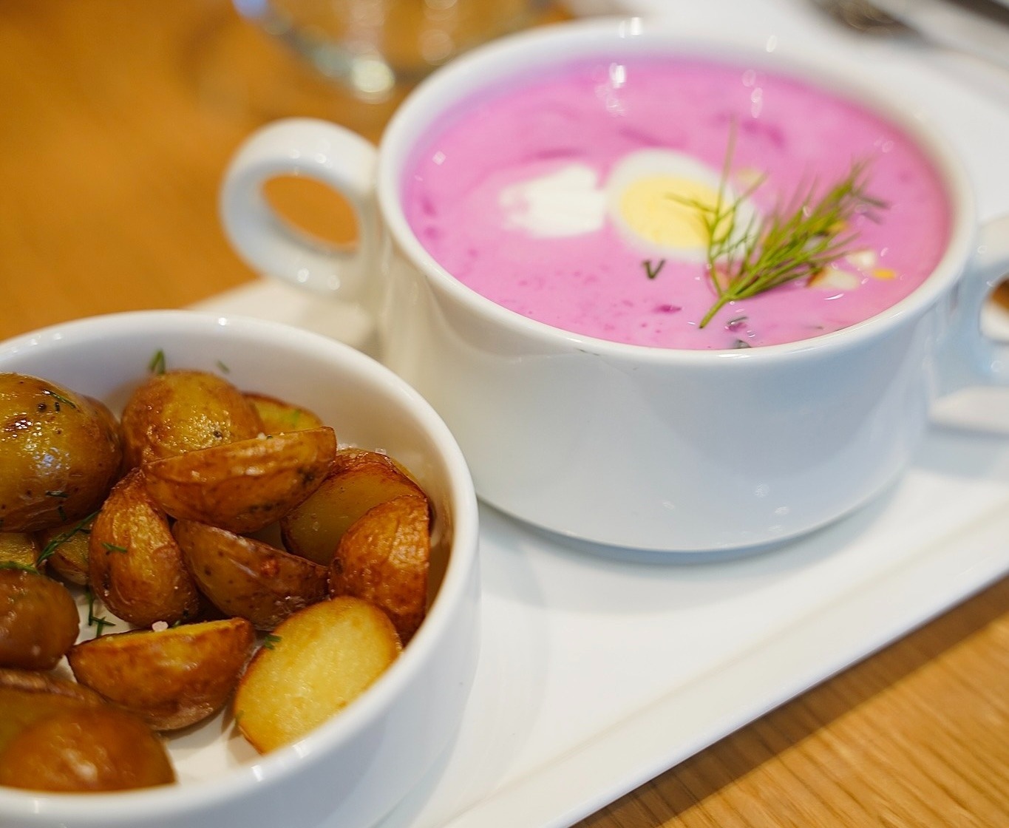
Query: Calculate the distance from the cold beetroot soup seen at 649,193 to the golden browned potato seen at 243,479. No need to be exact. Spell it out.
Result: Eleven centimetres.
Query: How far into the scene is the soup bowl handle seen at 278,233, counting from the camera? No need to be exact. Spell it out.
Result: Thirty-four centimetres.
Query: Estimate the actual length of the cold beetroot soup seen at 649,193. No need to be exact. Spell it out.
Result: Eleven centimetres.
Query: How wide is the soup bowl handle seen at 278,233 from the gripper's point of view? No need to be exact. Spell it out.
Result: Three centimetres.
